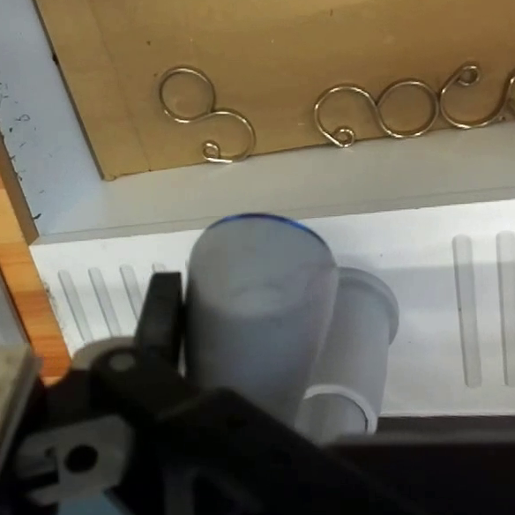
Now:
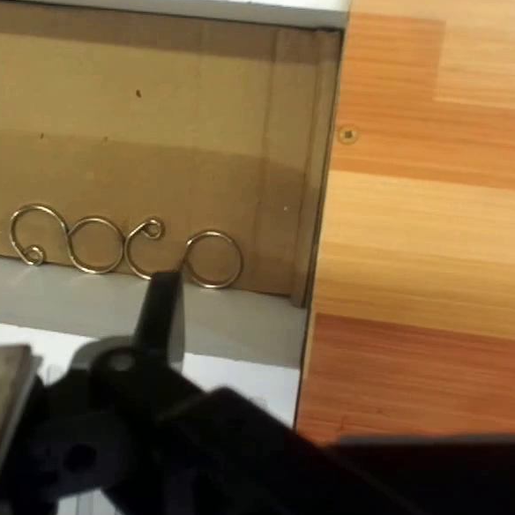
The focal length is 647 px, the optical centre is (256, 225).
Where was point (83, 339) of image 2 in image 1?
[488, 206]
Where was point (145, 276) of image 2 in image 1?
[465, 125]
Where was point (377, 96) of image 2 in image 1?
out of view
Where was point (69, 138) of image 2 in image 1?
[359, 6]
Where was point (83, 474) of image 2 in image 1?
on the gripper
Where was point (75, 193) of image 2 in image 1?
[376, 62]
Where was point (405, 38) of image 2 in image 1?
out of view
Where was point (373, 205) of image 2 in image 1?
out of view
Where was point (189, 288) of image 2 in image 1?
out of view
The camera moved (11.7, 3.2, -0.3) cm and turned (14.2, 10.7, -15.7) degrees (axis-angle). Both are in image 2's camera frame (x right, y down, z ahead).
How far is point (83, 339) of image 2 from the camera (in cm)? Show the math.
Same point in image 1: (488, 206)
Lens distortion: small
Without the rotation = (488, 206) rotated by (-14.2, -10.7, 15.7) degrees = (340, 411)
Shift in x = 340 - 83 = 257 px
Pixels from centre = 340 - 256 = 84 px
Depth = (focal length * move right - pixels from centre * move ahead) / shift = (647 * 11.7 - 84 * (-0.3)) / 257 = (7569.9 - (-25.2)) / 257 = 7595.1 / 257 = 29.6 cm
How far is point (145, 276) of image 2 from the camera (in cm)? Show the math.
Same point in image 1: (465, 125)
Lens distortion: small
Without the rotation = (465, 125) rotated by (-14.2, -10.7, 15.7) degrees = (336, 327)
Shift in x = 336 - 145 = 191 px
Pixels from centre = 336 - 256 = 80 px
Depth = (focal length * move right - pixels from centre * move ahead) / shift = (647 * 11.7 - 80 * (-0.3)) / 191 = (7569.9 - (-24)) / 191 = 7593.9 / 191 = 39.8 cm
